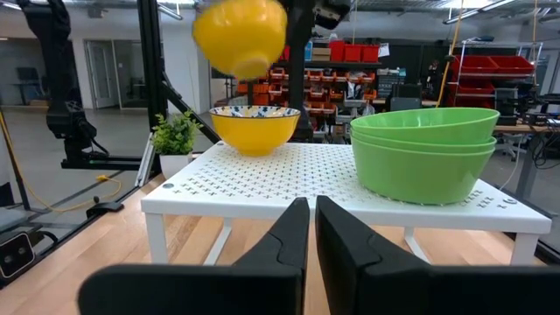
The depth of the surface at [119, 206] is 56.5 centimetres.
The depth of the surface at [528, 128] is 233.0 centimetres.
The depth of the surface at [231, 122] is 36.2 centimetres.
